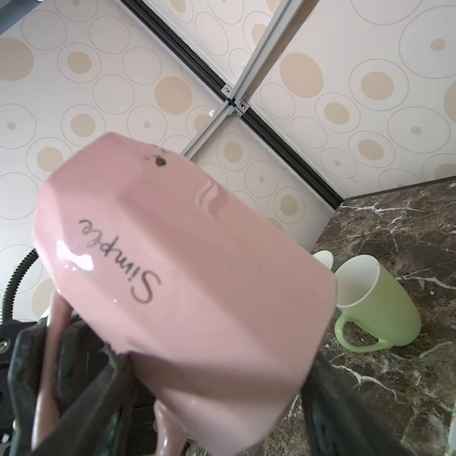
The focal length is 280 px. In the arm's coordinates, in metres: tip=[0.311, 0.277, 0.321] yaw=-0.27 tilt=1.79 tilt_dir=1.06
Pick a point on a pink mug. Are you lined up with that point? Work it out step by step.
Pink mug: pixel (192, 286)
Going straight down, the gripper lands at: (215, 364)
Error right in the image ≈ 0.018 m (measured in the arm's xy plane; from this camera angle, the point appears left of the landing spot)
Error up in the image ≈ -0.008 m (measured in the arm's xy plane; from this camera angle, the point appears above the landing spot)
Image right, in the arm's axes = (cos(yaw), sin(yaw)) = (cos(-0.27), sin(-0.27)) = (0.964, -0.267)
Image up, in the arm's axes = (-sin(yaw), cos(yaw)) = (0.267, 0.964)
Move = error right × image right + error up × image up = 0.018 × (0.964, -0.267) + (-0.008) × (0.267, 0.964) = (0.015, -0.013) m
Target = tip + move = (0.311, 0.277) + (0.015, -0.013) = (0.326, 0.264) m
Distance to move = √(0.015² + (-0.013)²) = 0.01985 m
Lined up (within 0.02 m)? 0.01985 < 0.02, so yes
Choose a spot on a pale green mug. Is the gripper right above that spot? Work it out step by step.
Pale green mug: pixel (374, 302)
Going straight down, the gripper lands at: (215, 364)
Error right in the image ≈ 0.063 m
Error up in the image ≈ 0.242 m
Image right, in the arm's axes = (cos(yaw), sin(yaw)) = (cos(-0.27), sin(-0.27)) = (0.964, -0.267)
Image up, in the arm's axes = (-sin(yaw), cos(yaw)) = (0.267, 0.964)
Move = error right × image right + error up × image up = 0.063 × (0.964, -0.267) + 0.242 × (0.267, 0.964) = (0.125, 0.216) m
Target = tip + move = (0.311, 0.277) + (0.125, 0.216) = (0.436, 0.493) m
Distance to move = √(0.125² + 0.216²) = 0.250 m
Lined up (within 0.02 m)? 0.250 ≥ 0.02, so no
